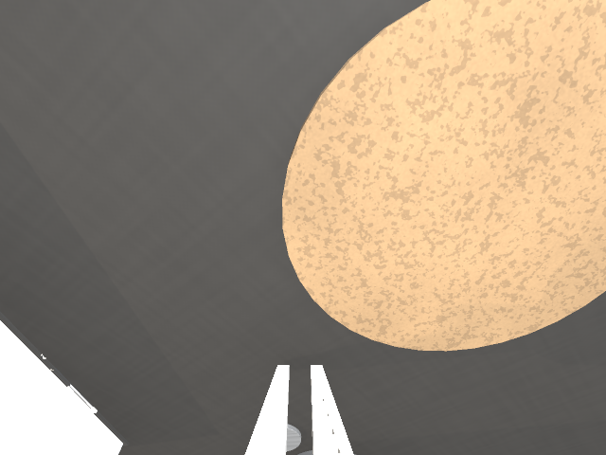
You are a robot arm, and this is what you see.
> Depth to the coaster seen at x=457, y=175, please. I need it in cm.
7.7
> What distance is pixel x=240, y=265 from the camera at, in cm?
9.6
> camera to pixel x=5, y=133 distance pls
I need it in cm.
7.8
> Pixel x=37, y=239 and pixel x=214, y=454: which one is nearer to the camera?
pixel x=37, y=239
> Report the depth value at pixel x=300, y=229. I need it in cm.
8.5
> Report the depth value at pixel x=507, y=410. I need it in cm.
13.1
